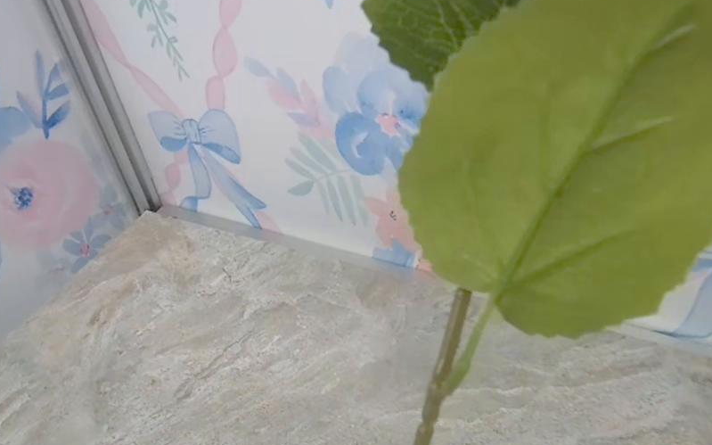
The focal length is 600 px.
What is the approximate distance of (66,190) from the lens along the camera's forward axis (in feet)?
2.46

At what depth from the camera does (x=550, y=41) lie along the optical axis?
12.0cm

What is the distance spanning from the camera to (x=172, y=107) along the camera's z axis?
72.1 centimetres

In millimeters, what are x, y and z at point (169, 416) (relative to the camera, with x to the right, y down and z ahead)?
(-171, 167, 519)

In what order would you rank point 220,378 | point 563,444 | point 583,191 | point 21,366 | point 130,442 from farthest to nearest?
1. point 21,366
2. point 220,378
3. point 130,442
4. point 563,444
5. point 583,191

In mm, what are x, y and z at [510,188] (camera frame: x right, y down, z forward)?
(34, -6, 138)

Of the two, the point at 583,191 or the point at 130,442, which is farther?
the point at 130,442

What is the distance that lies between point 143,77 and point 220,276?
236 millimetres

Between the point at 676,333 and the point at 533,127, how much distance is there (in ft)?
1.58

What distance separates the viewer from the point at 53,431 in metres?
0.52

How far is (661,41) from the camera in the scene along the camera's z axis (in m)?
0.12

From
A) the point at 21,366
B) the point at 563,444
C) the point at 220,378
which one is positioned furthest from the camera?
the point at 21,366

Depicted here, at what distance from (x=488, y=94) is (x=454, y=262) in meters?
0.04

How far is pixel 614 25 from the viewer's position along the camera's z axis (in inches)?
4.58

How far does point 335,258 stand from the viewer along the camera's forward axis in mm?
663

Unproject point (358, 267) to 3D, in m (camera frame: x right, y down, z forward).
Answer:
(0.000, 0.049, 0.641)

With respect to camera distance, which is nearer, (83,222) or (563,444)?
(563,444)

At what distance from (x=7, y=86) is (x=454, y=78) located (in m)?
0.69

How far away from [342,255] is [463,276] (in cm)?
52.5

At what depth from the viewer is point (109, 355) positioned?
0.59 meters

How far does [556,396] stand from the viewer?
47.7 cm

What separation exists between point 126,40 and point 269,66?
0.641ft

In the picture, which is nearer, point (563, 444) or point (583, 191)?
point (583, 191)
